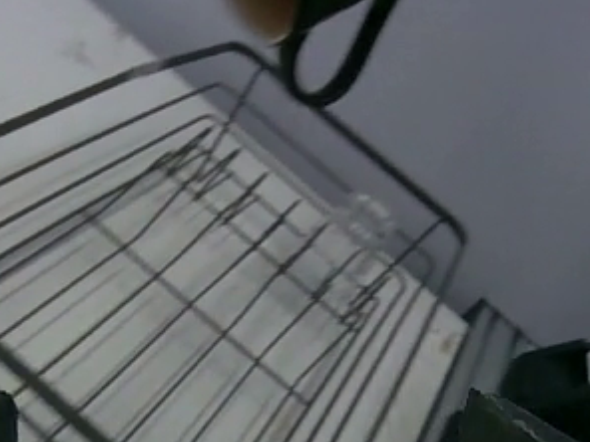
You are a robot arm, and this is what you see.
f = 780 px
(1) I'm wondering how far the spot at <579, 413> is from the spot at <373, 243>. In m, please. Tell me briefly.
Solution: About 0.201 meters.
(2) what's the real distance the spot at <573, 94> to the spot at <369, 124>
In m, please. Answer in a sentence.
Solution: My estimate is 0.193 meters.
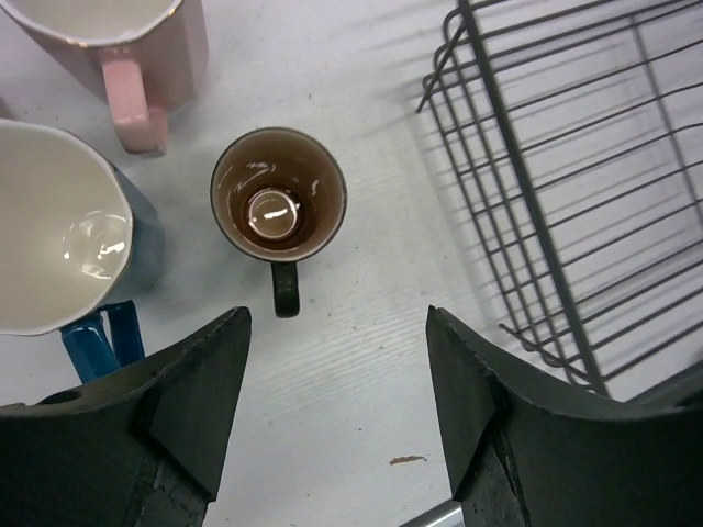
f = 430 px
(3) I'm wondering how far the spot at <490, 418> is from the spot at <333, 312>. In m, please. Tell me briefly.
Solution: About 0.218 meters.
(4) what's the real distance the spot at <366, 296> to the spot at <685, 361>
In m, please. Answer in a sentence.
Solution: My estimate is 0.289 meters.
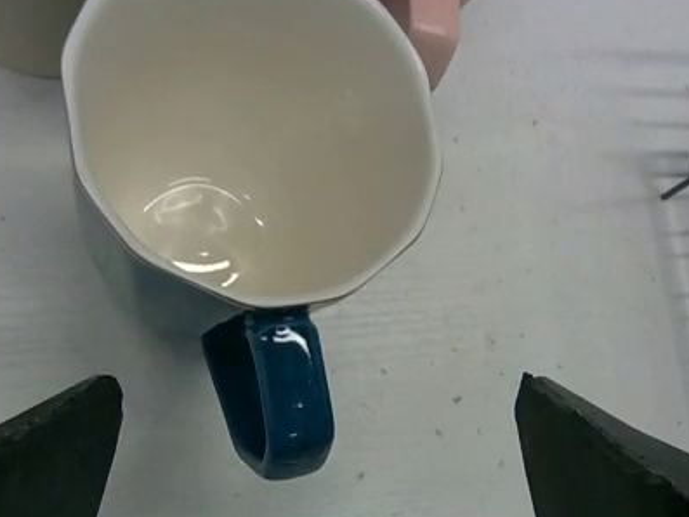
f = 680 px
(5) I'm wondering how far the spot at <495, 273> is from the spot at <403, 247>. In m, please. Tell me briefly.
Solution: About 0.150 meters.
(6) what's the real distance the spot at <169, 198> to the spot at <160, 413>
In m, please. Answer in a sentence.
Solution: My estimate is 0.074 meters.
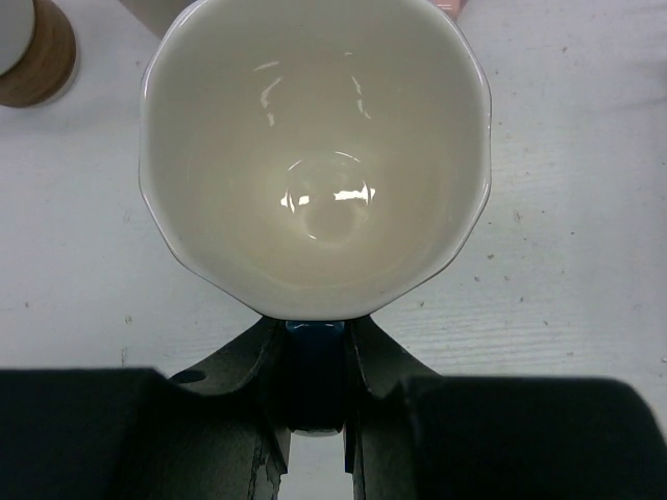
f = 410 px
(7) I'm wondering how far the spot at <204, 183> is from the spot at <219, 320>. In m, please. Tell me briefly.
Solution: About 0.148 meters.
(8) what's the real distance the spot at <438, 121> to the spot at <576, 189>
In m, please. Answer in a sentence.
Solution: My estimate is 0.182 meters.
